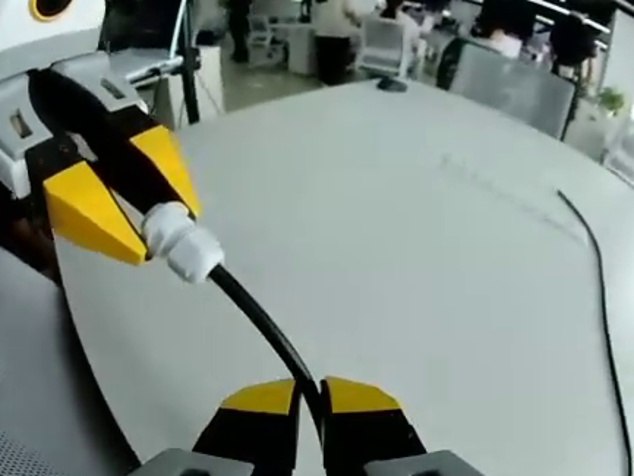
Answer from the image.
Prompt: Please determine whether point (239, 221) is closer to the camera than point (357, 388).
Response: no

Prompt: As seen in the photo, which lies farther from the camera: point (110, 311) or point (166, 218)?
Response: point (110, 311)

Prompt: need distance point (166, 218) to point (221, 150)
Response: roughly 439 mm

